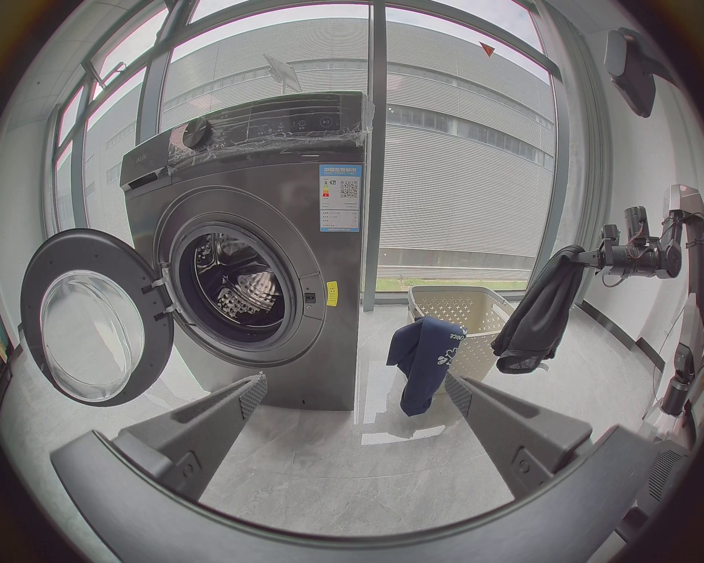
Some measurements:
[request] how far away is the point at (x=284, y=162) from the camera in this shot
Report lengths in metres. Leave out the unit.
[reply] 0.266
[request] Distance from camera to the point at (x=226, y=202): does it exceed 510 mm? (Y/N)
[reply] N
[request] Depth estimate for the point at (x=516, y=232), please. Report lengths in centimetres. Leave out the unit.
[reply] 112.6
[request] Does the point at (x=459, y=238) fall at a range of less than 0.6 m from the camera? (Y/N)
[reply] N
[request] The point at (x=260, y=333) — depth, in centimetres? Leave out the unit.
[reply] 47.9
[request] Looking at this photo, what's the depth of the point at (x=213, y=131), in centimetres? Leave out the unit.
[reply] 23.0
